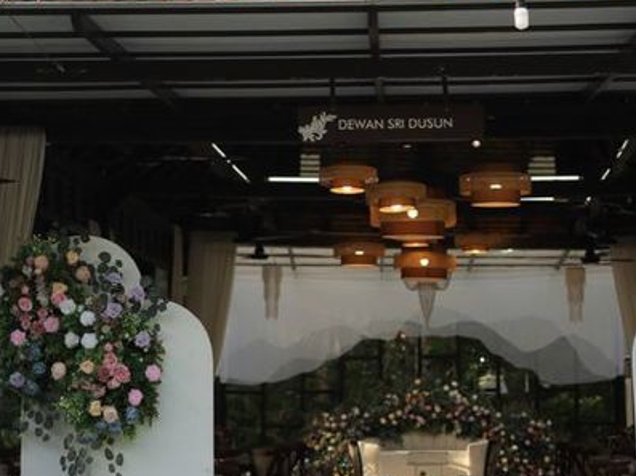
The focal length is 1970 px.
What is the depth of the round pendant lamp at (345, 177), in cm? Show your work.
Edge pixels: (320, 179), (377, 179)
Physical size: about 32.6 cm
Size in pixels = 377 - 320 = 57 px
Depth = focal length * physical size / size in pixels = 1970 * 32.6 / 57 = 1126.7 cm
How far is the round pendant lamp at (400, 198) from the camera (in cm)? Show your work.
Edge pixels: (367, 203), (427, 193)
Physical size: about 35.5 cm
Size in pixels = sqrt((427 - 367)^2 + (203 - 193)^2) = 61 px
Depth = focal length * physical size / size in pixels = 1970 * 35.5 / 61 = 1146.5 cm
